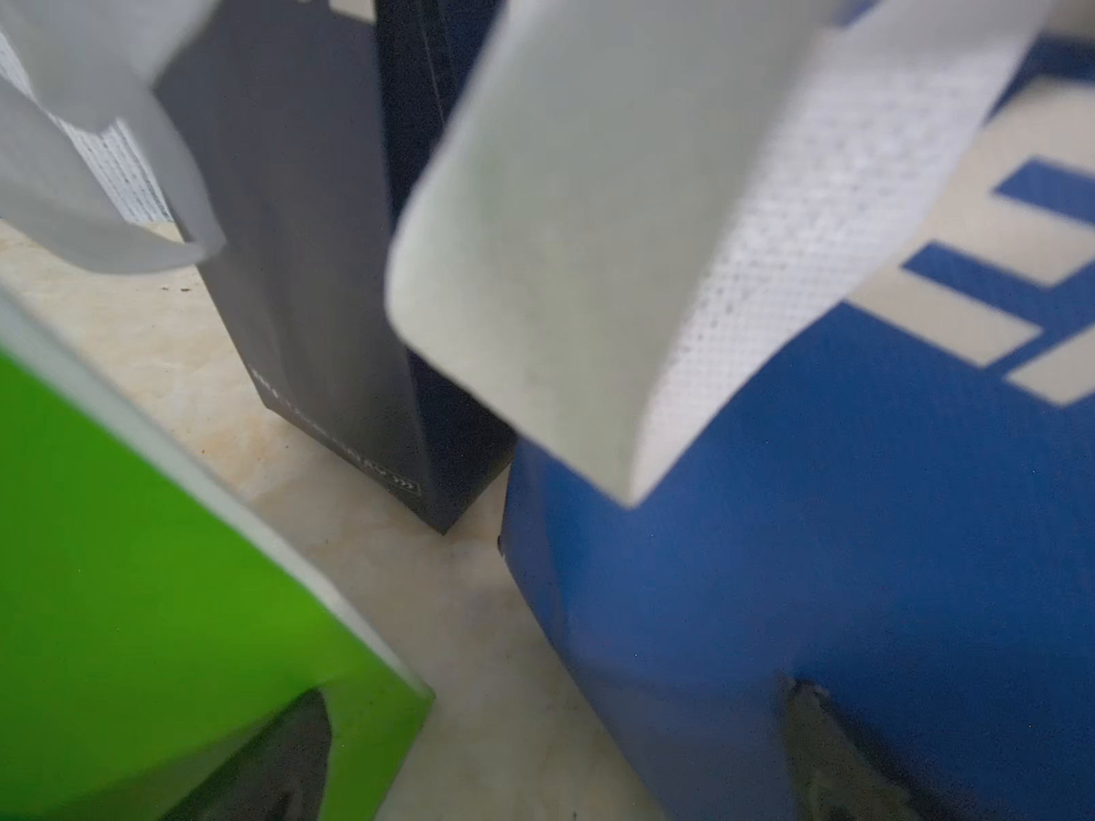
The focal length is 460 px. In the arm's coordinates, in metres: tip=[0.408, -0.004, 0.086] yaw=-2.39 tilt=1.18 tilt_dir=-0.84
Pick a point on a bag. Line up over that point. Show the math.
Bag: pixel (305, 98)
Where the gripper would land: (549, 764)
Offset right in the picture ≈ -0.061 m
Offset up in the picture ≈ 0.096 m
Picture right, in the arm's axes = (cos(yaw), sin(yaw)) = (cos(-2.39), sin(-2.39)) = (-0.731, -0.683)
Picture up, in the arm's axes = (-sin(yaw), cos(yaw)) = (0.683, -0.731)
Move = offset right * picture right + offset up * picture up = -0.061 * (-0.731, -0.683) + 0.096 * (0.683, -0.731) = (0.110, -0.029) m
Target = tip + move = (0.408, -0.004) + (0.110, -0.029) = (0.518, -0.033) m
Length of the move = sqrt(0.110^2 + (-0.029)^2) = 0.114 m
Already lined up (within 0.02 m)? 0.114 >= 0.02, so no
